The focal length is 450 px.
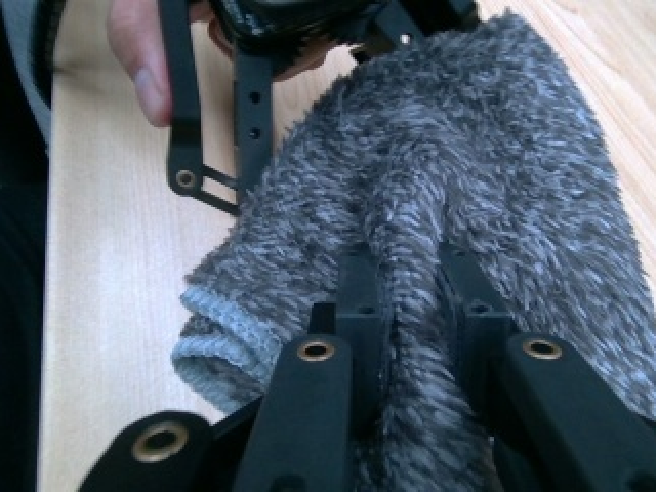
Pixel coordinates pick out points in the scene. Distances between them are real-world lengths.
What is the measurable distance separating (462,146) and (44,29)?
0.234 m

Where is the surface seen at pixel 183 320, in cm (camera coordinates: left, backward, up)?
(6.2, -19.9, -3.2)

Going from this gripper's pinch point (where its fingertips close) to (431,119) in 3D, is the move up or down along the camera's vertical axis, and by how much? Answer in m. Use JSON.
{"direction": "up", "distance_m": 0.039}

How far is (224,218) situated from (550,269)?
166 millimetres

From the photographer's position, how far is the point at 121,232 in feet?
0.714

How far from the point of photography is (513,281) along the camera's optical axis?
9.0 centimetres

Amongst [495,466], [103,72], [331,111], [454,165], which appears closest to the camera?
[495,466]

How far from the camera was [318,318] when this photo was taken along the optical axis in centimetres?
8.4

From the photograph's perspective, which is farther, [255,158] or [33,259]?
[33,259]

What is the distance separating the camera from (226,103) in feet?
0.843

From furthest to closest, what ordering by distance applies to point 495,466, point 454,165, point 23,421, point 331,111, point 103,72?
1. point 103,72
2. point 23,421
3. point 331,111
4. point 454,165
5. point 495,466

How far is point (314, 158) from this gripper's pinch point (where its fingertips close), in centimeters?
3.6

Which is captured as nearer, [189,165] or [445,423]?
[445,423]

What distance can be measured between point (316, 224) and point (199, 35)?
0.230 metres

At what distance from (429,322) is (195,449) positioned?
0.045 m

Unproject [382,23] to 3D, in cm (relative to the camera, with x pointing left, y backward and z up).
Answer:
(-1.7, -13.3, 6.7)

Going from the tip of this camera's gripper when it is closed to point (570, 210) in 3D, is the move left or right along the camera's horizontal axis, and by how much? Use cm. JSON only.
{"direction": "right", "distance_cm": 3.6}

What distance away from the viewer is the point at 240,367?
0.090 meters

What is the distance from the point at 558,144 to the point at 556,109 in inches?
0.50

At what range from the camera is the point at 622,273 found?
8.8 centimetres

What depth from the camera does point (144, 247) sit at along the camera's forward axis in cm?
21.5

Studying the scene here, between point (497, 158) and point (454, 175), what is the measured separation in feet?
0.051

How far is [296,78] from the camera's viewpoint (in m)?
0.273

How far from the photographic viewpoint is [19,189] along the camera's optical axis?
0.333 metres

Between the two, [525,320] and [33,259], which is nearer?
[525,320]

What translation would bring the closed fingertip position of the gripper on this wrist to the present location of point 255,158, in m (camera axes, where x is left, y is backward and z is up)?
(0.039, -0.016, 0.031)

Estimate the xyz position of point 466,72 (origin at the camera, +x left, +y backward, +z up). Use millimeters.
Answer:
(-39, -123, 49)
